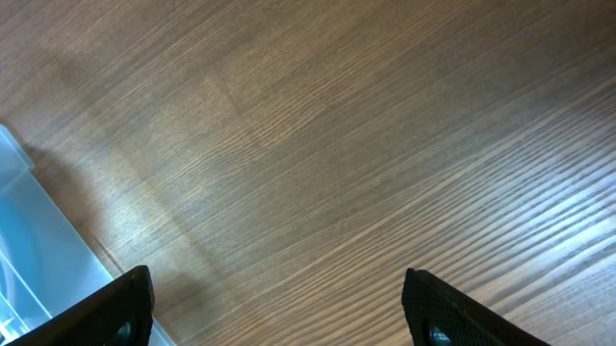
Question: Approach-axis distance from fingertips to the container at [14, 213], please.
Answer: Approximately 197 millimeters.

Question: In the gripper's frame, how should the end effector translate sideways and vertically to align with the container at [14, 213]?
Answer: Go 268 millimeters to the left and 109 millimeters down.

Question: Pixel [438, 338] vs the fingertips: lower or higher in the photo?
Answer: Pixel [438, 338] is lower in the photo.

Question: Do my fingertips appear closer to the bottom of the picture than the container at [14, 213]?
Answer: Yes.

